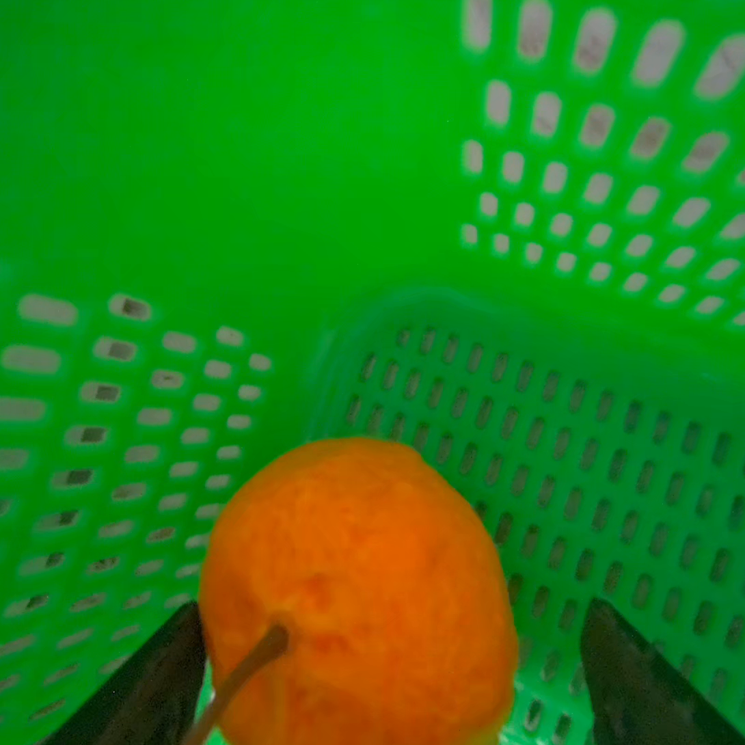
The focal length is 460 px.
Query: In which direction and by how much should the end effector translate sideways to align with the green basket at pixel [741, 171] (cm)? Leave out the unit. Use signs: + is right.
Result: 5.6
Query: How far must you still advance to be level with the green basket (cm)? Leave out the unit.
Result: 1.5
Query: Aligning with the orange. Lateral correction? Vertical correction (cm)? Leave out the unit. Use signs: + is right and down.
Result: -0.5, -1.6
Query: Along the viewing direction, how far away is the orange (cm)? Leave out the unit.
Result: 8.0
Query: In the camera on the hand, the green basket is how much up or down from the gripper center line (cm)? Leave out the unit. Positive means down.
Result: -8.1
